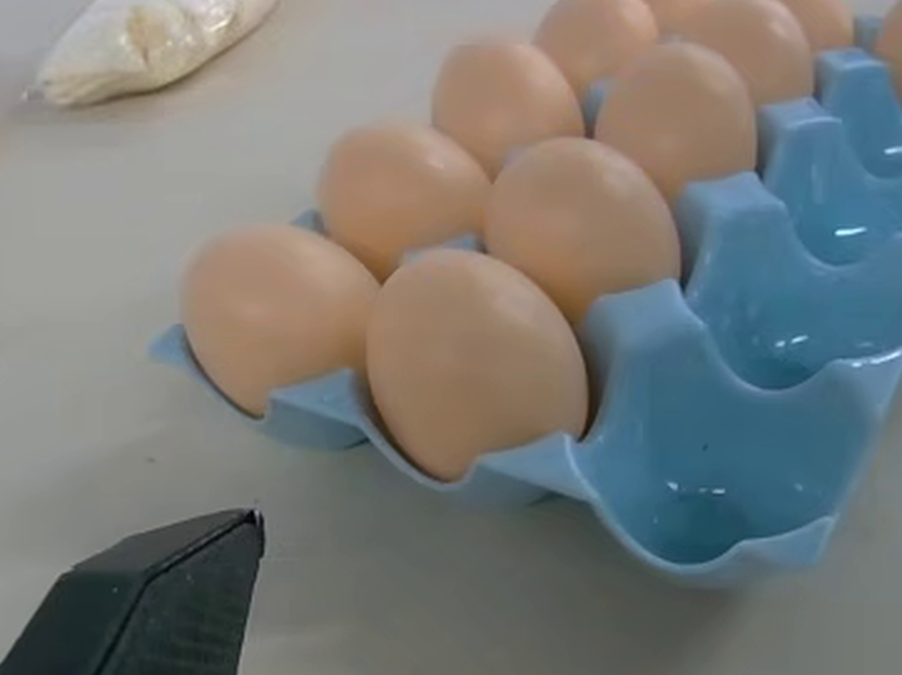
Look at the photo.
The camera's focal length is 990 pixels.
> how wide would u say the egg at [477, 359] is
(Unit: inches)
1.5 inches
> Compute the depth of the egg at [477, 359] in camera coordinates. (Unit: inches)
6.9 inches
